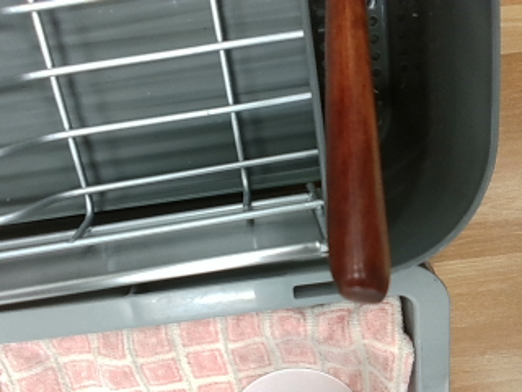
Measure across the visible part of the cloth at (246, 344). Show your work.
Real size ≈ 18.4 cm
Endpoints: (15, 344), (410, 344)
Size in the image = 410 - 15 = 395 px
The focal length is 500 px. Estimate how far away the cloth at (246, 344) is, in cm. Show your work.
Depth = focal length × real size / size in the image = 500 × 18.4 / 395 = 23.3 cm
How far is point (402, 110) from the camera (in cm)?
24.4
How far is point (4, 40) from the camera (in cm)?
25.4
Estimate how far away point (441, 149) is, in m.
0.191
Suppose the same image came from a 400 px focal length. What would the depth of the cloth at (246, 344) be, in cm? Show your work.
Depth = focal length × real size / size in the image = 400 × 18.4 / 395 = 18.6 cm
